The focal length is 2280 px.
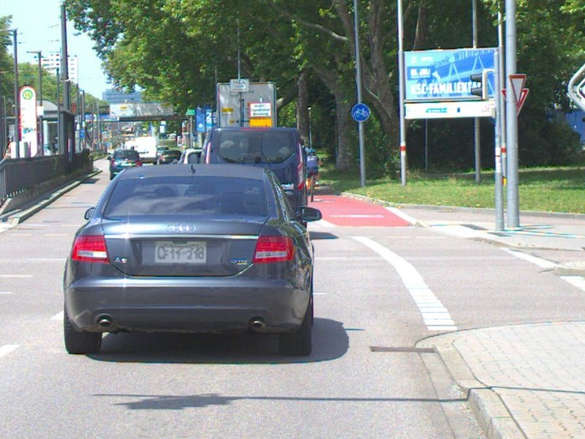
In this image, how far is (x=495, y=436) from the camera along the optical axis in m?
12.6

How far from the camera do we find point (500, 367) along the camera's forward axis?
16.3 m

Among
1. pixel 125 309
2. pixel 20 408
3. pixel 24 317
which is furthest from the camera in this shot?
pixel 24 317

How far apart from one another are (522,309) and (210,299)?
6.99 m

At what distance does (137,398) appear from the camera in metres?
14.2

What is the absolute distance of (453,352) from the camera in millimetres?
17703

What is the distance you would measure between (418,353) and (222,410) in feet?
13.8

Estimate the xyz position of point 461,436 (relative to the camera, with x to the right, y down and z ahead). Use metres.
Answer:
(0.92, 1.17, 12.35)

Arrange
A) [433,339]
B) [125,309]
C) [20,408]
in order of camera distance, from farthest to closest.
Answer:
[433,339] > [125,309] > [20,408]

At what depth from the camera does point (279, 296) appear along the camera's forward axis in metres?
15.8

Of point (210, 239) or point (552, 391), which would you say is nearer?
point (552, 391)

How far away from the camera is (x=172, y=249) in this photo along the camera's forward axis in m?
15.9

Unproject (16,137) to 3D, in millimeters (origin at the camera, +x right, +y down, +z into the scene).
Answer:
(-7258, -2148, 59617)

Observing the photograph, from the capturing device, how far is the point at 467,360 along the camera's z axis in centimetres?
1680

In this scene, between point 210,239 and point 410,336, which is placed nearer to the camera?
point 210,239

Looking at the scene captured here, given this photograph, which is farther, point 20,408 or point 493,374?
point 493,374

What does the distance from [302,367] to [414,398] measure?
199 centimetres

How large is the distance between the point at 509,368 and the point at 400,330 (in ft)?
10.4

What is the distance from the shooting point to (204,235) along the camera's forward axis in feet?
51.9

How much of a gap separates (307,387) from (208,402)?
961 millimetres

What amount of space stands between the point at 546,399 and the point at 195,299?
303 cm

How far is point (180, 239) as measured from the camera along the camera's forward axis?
15.7 meters

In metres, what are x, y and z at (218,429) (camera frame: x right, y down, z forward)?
(-0.41, 1.16, 12.69)
